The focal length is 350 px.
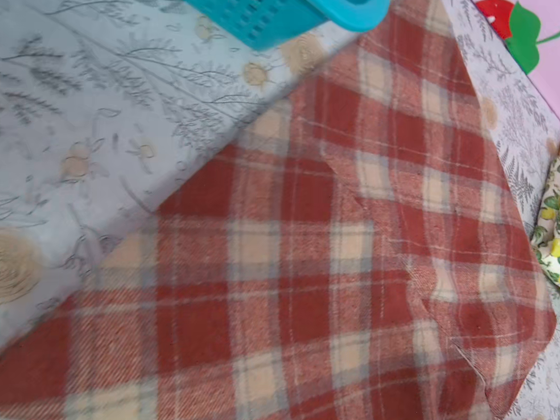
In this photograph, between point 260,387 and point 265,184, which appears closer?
point 260,387

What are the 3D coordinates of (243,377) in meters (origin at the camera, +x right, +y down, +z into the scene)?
(-0.025, 0.110, 0.230)

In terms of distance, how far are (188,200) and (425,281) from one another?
0.23m

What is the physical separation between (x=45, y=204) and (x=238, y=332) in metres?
0.14

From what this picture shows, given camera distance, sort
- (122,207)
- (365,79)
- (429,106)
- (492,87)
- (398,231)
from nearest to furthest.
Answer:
(122,207), (398,231), (365,79), (429,106), (492,87)

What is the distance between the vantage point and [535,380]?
42.8 centimetres

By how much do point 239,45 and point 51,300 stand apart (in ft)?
0.70

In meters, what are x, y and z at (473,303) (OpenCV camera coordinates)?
(0.221, 0.100, 0.366)

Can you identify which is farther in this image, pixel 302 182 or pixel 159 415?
pixel 302 182

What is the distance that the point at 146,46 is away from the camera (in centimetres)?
25.9

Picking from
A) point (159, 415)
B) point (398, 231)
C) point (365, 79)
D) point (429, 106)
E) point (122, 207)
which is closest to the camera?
point (159, 415)

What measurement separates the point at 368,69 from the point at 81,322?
12.38 inches

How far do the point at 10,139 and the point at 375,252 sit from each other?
26.8 centimetres

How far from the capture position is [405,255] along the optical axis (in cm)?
32.4

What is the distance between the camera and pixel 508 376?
0.37m

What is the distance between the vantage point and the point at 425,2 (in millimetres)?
397

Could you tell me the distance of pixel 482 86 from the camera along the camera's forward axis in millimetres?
463

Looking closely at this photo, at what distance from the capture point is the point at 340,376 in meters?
0.27

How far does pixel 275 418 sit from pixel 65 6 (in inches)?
11.08

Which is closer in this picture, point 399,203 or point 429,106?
point 399,203

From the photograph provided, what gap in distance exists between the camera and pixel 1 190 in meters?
0.21

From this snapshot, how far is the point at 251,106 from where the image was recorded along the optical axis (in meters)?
0.29

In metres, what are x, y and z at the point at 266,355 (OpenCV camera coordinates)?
(-0.010, 0.100, 0.244)
